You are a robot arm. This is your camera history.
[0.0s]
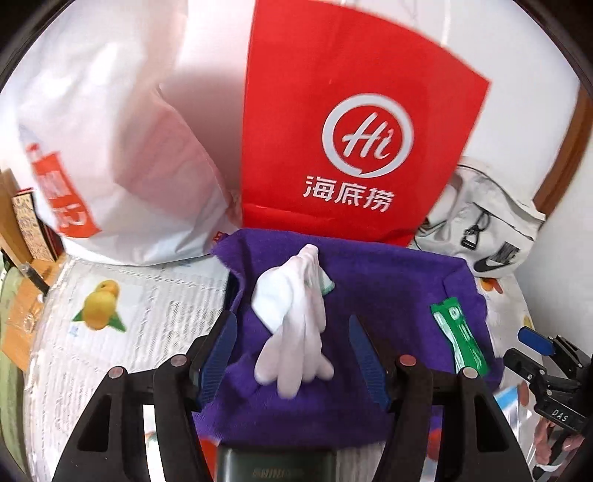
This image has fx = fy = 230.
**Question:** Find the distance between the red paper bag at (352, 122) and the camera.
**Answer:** 16.6 cm

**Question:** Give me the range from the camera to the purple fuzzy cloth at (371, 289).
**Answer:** 26.3 cm

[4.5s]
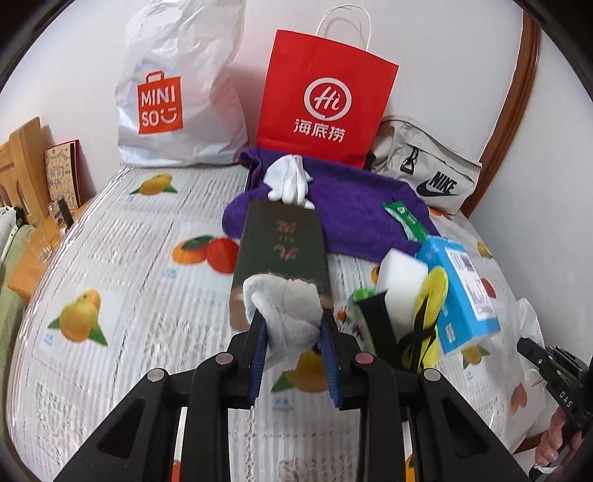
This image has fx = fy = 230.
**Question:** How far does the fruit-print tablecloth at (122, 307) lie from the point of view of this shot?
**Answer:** 17.7 cm

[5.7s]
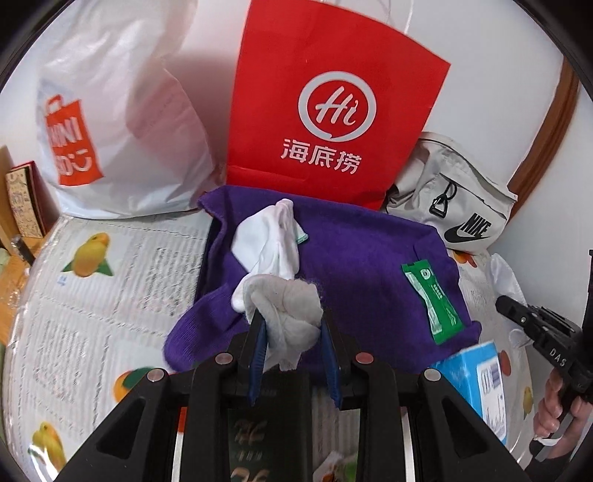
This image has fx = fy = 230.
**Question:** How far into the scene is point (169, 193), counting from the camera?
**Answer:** 22.3 cm

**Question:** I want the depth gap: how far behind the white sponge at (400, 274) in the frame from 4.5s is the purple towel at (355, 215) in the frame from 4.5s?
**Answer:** 16.1 cm

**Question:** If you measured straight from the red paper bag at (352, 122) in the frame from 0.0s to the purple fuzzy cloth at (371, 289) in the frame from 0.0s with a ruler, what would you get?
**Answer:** 18.8 cm

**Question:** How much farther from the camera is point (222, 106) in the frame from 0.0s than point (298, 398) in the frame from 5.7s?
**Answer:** 11.6 cm

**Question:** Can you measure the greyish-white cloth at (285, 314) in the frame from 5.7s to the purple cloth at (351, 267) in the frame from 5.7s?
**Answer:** 18.0 cm

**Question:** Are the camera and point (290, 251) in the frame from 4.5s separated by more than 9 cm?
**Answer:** yes

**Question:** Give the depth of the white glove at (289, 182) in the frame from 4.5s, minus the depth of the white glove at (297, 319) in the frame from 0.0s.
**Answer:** 12.6 cm

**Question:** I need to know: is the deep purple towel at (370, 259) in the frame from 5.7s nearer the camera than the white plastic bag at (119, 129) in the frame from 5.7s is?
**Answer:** no

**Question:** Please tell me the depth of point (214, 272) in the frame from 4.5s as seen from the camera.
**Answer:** 23.4 cm

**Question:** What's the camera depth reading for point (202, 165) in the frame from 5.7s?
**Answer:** 25.1 cm

